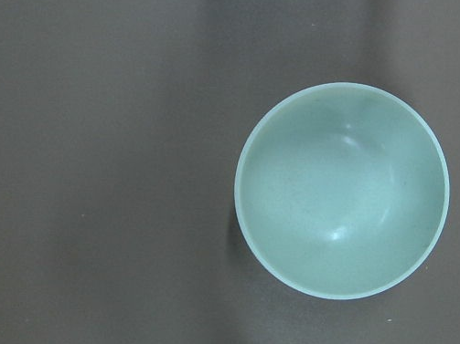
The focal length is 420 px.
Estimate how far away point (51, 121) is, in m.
0.30
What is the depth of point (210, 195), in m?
0.31
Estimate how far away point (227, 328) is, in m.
0.31
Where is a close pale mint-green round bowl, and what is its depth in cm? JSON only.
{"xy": [342, 184], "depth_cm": 31.6}
